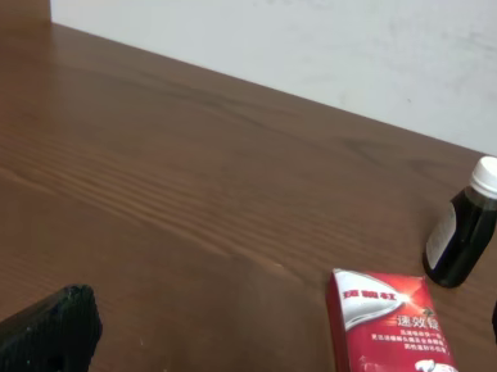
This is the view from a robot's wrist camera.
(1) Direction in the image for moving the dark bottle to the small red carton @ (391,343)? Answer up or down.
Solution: Down
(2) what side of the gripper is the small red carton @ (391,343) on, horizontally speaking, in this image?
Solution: Right
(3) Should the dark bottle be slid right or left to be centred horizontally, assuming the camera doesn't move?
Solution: Left
